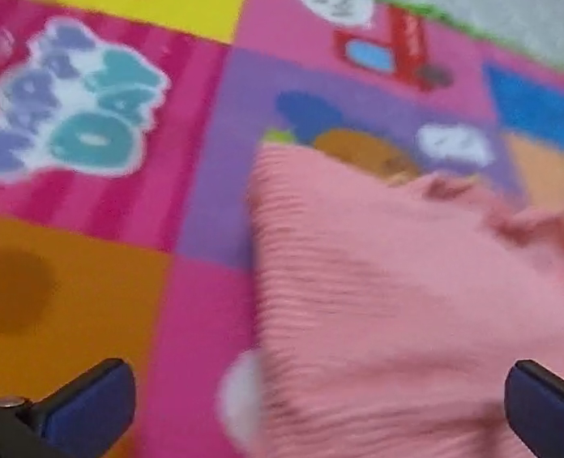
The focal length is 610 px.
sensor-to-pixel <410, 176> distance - 0.34 m.
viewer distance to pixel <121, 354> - 0.20 m.
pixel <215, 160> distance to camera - 0.30 m.
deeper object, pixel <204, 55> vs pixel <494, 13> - Pixel <494, 13>.
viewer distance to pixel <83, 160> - 0.28 m.
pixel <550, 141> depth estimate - 0.43 m.
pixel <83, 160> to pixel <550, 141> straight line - 0.34 m.
